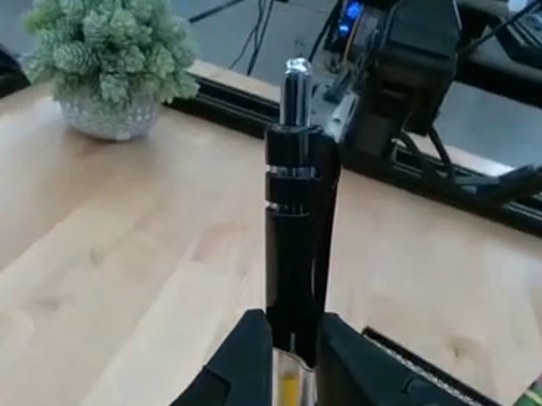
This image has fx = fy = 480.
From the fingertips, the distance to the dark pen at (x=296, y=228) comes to 3 cm.
